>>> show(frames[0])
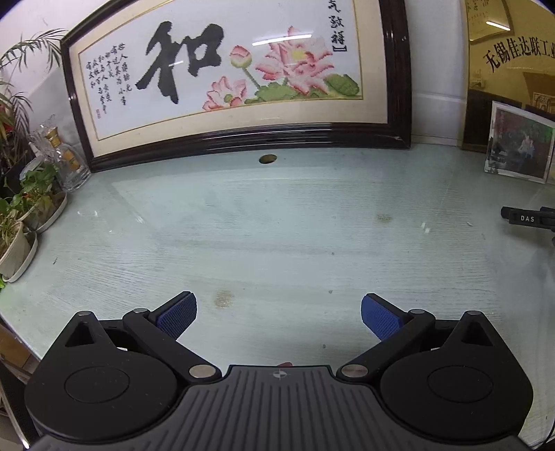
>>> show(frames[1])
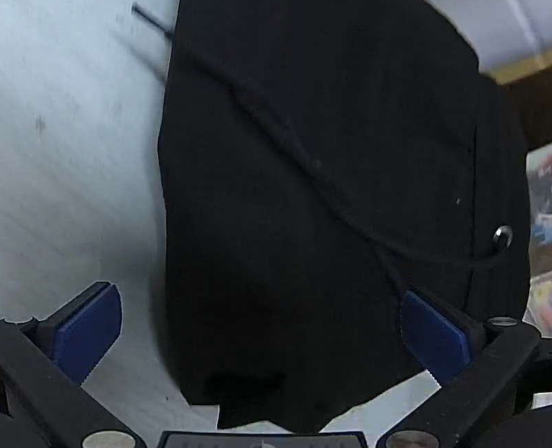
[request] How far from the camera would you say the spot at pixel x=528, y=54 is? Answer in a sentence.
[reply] The camera is separated from the spot at pixel x=528, y=54 by 0.456 metres.
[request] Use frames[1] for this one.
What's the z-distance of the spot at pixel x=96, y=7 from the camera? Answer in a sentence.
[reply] The spot at pixel x=96, y=7 lies at roughly 0.196 metres from the camera.
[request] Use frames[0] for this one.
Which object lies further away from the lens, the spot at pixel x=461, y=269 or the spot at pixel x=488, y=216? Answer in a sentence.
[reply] Of the spot at pixel x=461, y=269 and the spot at pixel x=488, y=216, the one farther from the camera is the spot at pixel x=488, y=216.
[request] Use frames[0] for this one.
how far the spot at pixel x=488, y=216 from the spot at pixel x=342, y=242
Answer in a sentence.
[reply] distance from the spot at pixel x=488, y=216 to the spot at pixel x=342, y=242 is roughly 0.225 metres
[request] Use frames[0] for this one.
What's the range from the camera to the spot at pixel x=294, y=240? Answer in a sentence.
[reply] The image puts the spot at pixel x=294, y=240 at a depth of 0.294 metres.
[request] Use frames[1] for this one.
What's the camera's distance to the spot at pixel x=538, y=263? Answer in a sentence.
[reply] The spot at pixel x=538, y=263 appears at a camera distance of 0.506 metres.
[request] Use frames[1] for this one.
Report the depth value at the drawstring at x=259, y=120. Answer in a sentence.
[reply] The image puts the drawstring at x=259, y=120 at a depth of 0.197 metres.
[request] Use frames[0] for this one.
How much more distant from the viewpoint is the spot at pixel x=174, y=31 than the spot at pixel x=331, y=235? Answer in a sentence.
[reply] The depth gap between the spot at pixel x=331, y=235 and the farther spot at pixel x=174, y=31 is 0.070 metres.
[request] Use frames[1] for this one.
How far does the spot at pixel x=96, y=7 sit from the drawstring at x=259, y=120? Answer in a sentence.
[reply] The distance from the drawstring at x=259, y=120 to the spot at pixel x=96, y=7 is 0.086 metres.
